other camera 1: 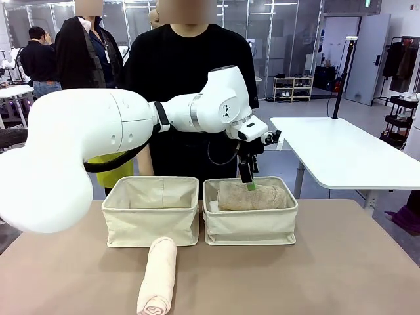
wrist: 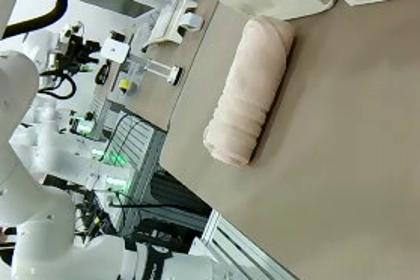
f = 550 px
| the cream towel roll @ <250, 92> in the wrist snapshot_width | 7.3 centimeters |
